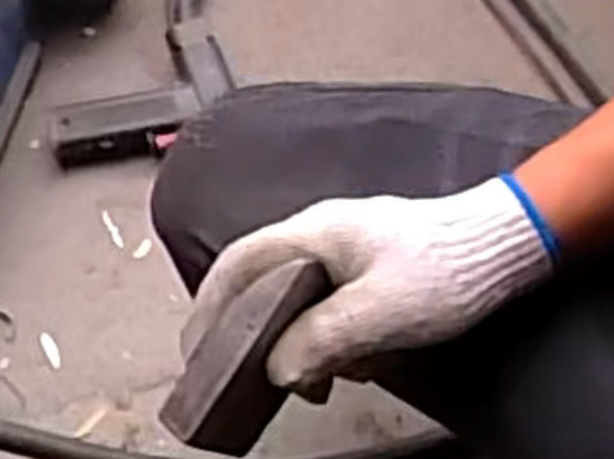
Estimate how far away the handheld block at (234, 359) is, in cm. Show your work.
Endpoints: (307, 260), (194, 449)
True span ≈ 9.3 cm
Apparent span = √((307 − 194)² + (449 − 260)²) = 220 px
Focal length ≈ 1160 px
Distance = focal length × true span ÷ apparent span = 1160 × 9.3 ÷ 220 = 49.0 cm
